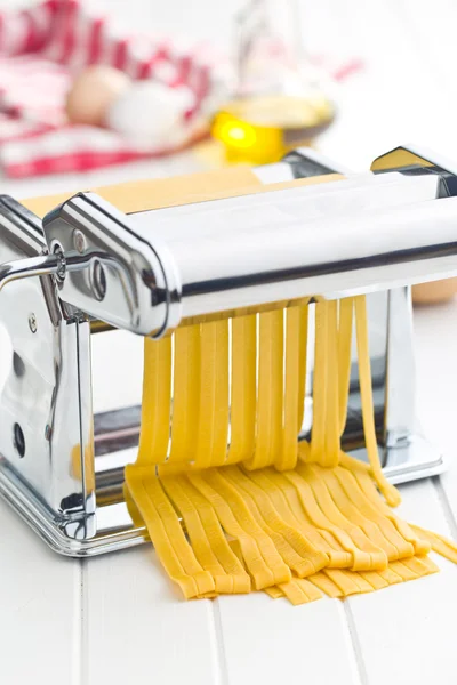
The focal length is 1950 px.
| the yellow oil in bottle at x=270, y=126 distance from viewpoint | 118.0 cm |
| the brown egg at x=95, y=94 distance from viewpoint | 128.1 cm |
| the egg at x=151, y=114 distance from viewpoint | 126.9 cm |
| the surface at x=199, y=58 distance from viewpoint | 137.1 cm |
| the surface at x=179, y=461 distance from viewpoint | 89.3 cm |
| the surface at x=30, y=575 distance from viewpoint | 85.7 cm |
